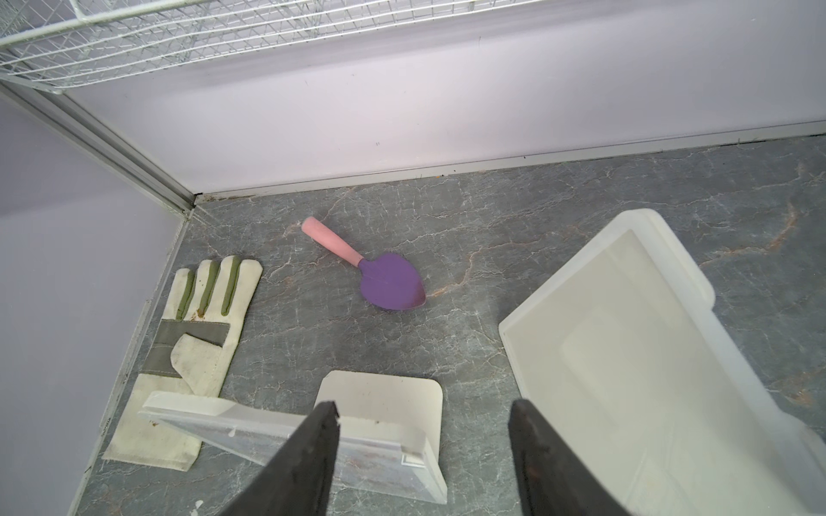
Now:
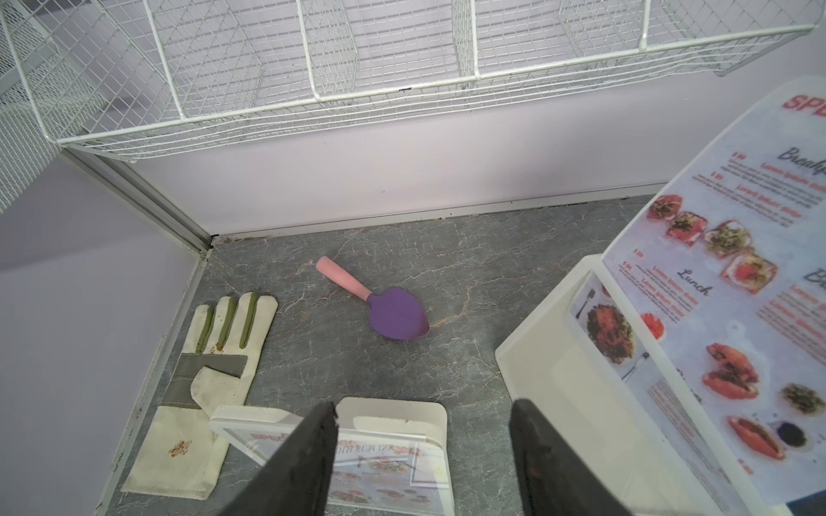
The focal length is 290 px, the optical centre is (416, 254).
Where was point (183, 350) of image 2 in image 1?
[164, 316]
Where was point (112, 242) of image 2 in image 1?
[78, 198]
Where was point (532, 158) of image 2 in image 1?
[552, 101]
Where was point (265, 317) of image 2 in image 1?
[248, 283]
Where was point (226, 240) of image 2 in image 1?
[210, 199]
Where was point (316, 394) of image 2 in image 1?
[302, 366]
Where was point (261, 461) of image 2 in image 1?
[222, 447]
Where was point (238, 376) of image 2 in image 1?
[220, 344]
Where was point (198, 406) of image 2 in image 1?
[178, 375]
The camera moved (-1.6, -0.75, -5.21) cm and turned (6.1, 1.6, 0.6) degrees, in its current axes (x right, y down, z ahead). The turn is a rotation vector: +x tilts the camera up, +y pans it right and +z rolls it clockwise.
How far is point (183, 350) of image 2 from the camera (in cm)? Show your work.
Match in image 1: (164, 316)
Lens distortion: small
Without the rotation = (164, 316) rotated by (-6.1, -1.6, -0.6) degrees = (142, 354)
Parallax in x = 142 - 183 = -41 px
Pixels from centre = 142 - 416 = -274 px
Depth = (focal length * move right - pixels from centre * move ahead) / parallax = (290 * (-1.6) - (-274) * (-5.21)) / (-41) = (-464 - 1427.54) / (-41) = -1891.54 / (-41) = 46.1 cm
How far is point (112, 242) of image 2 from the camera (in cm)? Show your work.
Match in image 1: (78, 198)
Lens distortion: small
Without the rotation = (78, 198) rotated by (-6.1, -1.6, -0.6) degrees = (63, 232)
Parallax in x = 63 - 112 = -49 px
Pixels from centre = 63 - 416 = -353 px
Depth = (focal length * move right - pixels from centre * move ahead) / parallax = (290 * (-1.6) - (-353) * (-5.21)) / (-49) = (-464 - 1839.13) / (-49) = -2303.13 / (-49) = 47.0 cm
